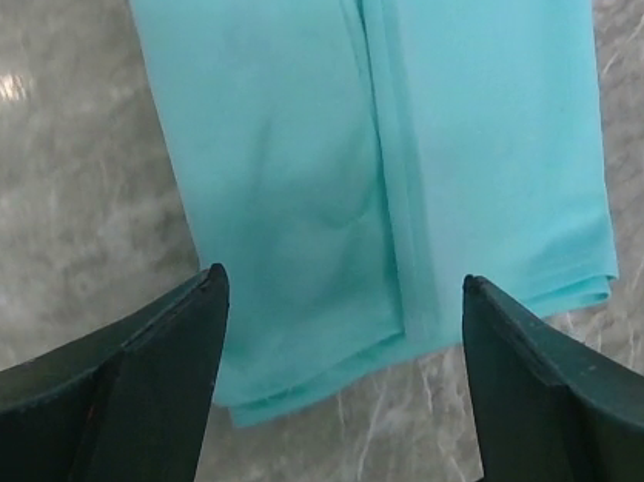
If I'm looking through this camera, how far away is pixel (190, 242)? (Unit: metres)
0.226 m
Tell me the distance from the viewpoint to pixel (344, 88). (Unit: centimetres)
22.8 cm
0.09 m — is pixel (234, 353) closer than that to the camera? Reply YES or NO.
NO
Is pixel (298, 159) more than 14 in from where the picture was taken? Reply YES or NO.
NO
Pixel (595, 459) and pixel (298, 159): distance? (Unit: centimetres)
17.7 cm
